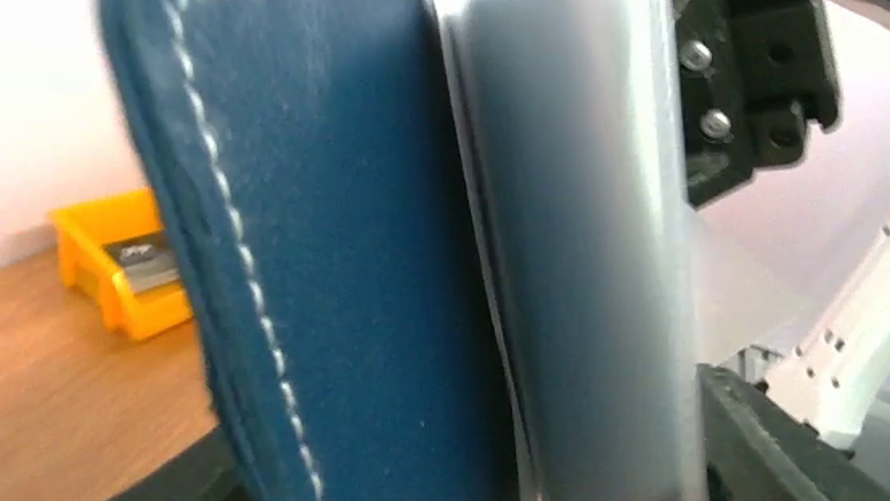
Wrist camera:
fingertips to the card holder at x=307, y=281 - 5 centimetres
